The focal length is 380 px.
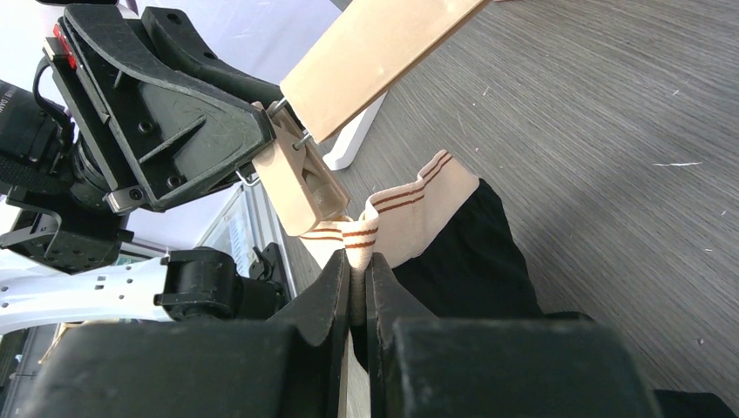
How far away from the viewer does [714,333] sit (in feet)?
0.698

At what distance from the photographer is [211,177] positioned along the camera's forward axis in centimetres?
17.1

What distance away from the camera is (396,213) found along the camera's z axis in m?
0.154

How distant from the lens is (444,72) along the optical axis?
0.446 meters

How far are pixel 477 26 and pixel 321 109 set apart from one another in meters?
0.374

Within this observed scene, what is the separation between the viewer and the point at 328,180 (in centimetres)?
16.9

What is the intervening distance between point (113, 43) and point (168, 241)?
26.92 inches

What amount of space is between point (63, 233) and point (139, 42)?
16.7 cm

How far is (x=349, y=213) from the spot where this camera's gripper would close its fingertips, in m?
0.334

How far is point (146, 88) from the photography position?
17.8 cm

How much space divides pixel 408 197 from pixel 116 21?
0.163 metres

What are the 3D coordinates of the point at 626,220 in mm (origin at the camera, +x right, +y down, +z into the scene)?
(183, 5, 262)

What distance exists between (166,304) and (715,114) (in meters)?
0.495

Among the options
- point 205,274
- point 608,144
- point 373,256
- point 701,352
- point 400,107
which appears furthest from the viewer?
point 400,107

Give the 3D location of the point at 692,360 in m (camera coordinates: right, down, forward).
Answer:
(0.189, 0.085, 0.215)

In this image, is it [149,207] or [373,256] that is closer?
[373,256]

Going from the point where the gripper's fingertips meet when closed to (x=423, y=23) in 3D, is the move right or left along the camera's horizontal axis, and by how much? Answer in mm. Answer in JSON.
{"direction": "right", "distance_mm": 20}

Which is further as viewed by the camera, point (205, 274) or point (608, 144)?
point (205, 274)

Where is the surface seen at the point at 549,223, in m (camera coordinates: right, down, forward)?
(0.147, 0.008, 0.299)

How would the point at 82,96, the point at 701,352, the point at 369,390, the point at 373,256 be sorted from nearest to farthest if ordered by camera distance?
the point at 369,390
the point at 373,256
the point at 82,96
the point at 701,352

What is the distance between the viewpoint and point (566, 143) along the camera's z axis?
311mm

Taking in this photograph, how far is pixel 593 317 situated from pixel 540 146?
147 mm

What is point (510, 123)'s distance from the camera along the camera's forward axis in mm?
357

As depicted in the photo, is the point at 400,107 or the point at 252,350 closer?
the point at 252,350

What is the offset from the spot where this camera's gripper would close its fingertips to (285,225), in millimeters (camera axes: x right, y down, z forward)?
(-31, -13, 10)

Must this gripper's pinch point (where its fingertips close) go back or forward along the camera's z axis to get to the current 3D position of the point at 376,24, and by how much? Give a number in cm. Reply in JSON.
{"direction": "back", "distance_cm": 3.3}

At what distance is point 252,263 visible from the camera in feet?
1.981
